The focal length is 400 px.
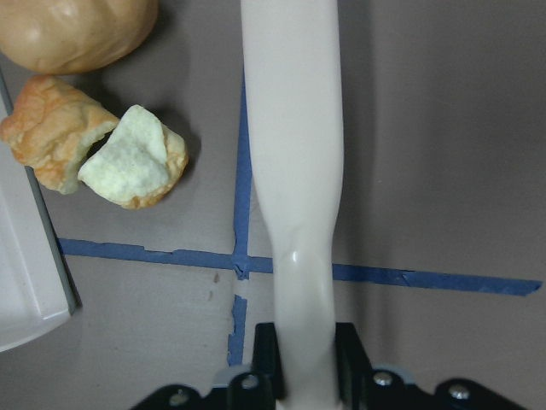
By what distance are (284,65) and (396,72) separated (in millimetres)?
105

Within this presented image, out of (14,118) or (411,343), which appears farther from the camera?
(411,343)

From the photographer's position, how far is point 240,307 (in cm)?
25.0

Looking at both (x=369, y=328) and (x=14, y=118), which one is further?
(x=369, y=328)

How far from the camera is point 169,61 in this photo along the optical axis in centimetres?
24.5

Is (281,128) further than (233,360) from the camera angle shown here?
No

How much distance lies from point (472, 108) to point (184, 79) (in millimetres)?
174

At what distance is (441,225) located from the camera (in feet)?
0.788

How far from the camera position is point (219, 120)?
0.245 m

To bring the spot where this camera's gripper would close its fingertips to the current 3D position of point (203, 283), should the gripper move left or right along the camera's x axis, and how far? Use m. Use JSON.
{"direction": "left", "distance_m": 0.057}

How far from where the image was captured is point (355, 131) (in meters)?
0.240

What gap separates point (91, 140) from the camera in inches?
8.55

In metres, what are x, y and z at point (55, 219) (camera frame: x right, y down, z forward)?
(-0.140, 0.009, 0.253)

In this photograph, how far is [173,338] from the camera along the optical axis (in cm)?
25.3

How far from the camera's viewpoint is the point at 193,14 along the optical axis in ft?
0.794

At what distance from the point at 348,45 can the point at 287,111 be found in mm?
104

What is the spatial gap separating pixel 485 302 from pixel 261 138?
0.177 metres

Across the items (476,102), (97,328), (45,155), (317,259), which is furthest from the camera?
(97,328)

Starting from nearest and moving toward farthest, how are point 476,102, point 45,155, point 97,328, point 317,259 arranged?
point 317,259 < point 45,155 < point 476,102 < point 97,328

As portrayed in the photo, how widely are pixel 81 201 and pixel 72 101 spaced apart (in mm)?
67

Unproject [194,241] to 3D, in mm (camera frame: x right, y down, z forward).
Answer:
(-51, 23, 249)

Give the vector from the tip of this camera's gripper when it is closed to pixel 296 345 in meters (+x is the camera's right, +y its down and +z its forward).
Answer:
(-0.004, -0.007, -0.017)

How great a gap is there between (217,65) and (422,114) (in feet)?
0.418

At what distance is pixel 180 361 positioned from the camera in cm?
25.4

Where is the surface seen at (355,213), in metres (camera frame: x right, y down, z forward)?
(0.049, 0.005, 0.243)

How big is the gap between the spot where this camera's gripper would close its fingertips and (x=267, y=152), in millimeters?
80

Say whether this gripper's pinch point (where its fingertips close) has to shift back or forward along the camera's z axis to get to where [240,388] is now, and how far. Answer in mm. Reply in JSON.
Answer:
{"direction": "back", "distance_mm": 50}
